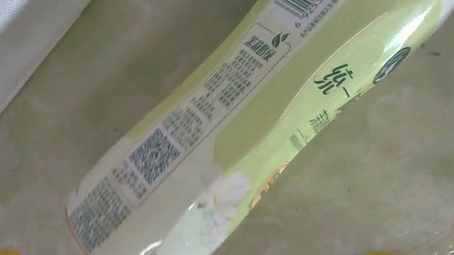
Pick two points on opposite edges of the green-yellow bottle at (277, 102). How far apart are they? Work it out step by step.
Actual size: about 5.1 cm
Endpoints: (220, 46), (313, 138)
Size in the image = sqrt((313 - 220)^2 + (138 - 46)^2) = 131 px
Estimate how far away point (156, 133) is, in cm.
13.0
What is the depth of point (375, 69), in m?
0.12
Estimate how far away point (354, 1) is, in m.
0.11
